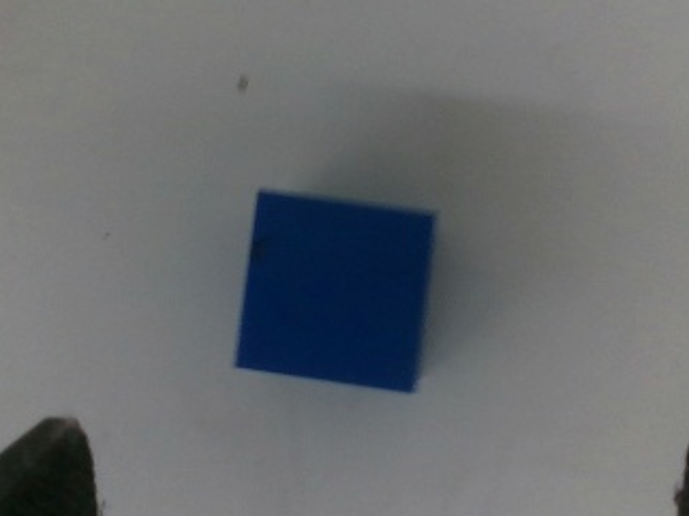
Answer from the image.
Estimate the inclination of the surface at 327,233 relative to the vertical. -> 85 degrees
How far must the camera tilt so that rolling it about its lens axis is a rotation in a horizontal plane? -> 5 degrees
